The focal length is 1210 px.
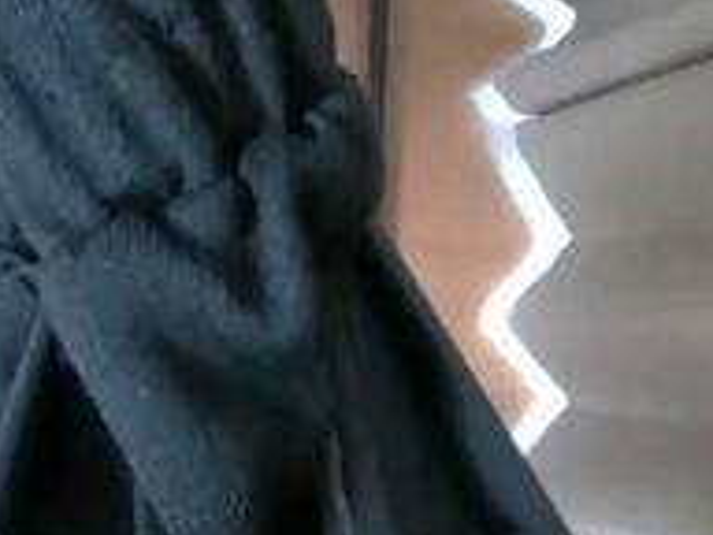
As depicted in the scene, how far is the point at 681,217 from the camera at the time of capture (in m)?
1.177

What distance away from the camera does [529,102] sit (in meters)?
1.371

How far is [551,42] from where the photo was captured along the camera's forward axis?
1355mm

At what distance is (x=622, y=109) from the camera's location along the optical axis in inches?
50.26

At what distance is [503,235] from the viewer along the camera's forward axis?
1.377 meters

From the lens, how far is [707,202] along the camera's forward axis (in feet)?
3.739
